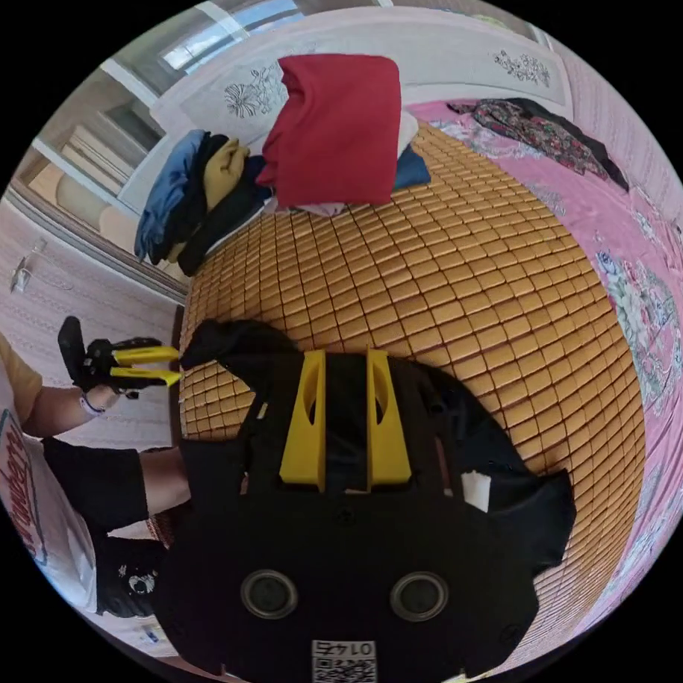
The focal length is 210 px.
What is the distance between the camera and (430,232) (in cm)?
25.6

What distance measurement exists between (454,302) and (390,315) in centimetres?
7.8

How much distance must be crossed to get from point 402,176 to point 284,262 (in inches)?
9.75

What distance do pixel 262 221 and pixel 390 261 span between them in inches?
12.92

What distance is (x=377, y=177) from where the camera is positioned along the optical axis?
0.826 ft

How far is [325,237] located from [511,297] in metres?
0.28

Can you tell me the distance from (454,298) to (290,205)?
279 mm

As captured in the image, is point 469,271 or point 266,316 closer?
point 469,271

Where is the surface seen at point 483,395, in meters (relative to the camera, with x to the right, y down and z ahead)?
(0.145, 0.054, 0.179)

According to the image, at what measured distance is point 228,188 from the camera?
0.32 m

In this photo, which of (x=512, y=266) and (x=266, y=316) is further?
(x=266, y=316)

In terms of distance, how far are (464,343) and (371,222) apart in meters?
0.23

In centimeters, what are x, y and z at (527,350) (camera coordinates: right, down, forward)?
(20.3, 0.8, 17.3)

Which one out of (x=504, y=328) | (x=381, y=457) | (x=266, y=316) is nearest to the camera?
(x=381, y=457)

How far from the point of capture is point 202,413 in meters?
0.30

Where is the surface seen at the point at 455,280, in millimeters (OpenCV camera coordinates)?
(137, -75, 224)

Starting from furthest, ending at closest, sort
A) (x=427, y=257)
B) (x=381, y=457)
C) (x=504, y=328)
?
(x=427, y=257), (x=504, y=328), (x=381, y=457)

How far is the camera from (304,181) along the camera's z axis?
10.39 inches

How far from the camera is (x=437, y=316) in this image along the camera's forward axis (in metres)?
0.22

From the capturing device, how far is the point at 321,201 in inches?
10.86

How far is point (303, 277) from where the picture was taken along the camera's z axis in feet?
0.99

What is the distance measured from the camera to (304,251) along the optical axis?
0.32m

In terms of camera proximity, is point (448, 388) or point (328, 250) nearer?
point (448, 388)
